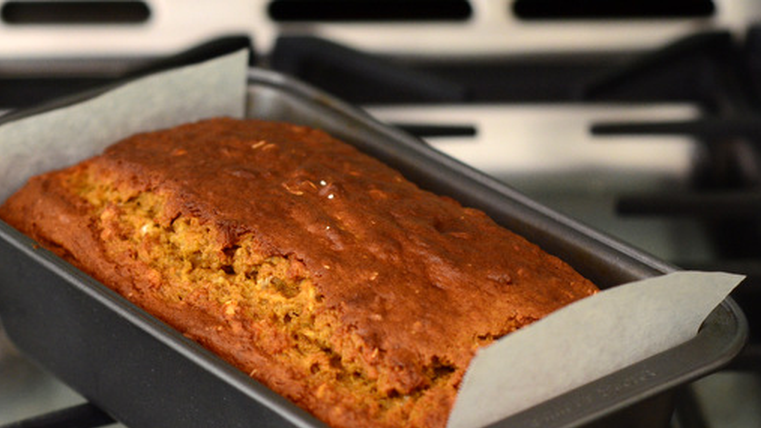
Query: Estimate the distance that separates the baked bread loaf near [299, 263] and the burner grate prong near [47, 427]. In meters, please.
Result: Just about 0.106 meters.
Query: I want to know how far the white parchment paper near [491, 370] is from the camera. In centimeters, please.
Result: Around 51.0 centimeters.
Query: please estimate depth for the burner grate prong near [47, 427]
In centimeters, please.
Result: Depth: 61.8 centimeters.
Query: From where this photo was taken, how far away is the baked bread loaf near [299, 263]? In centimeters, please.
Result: The baked bread loaf near [299, 263] sits about 58.5 centimeters away.
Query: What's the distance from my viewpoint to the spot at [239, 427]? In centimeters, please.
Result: Maybe 54.4 centimeters.
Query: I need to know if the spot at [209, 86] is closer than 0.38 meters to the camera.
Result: No.
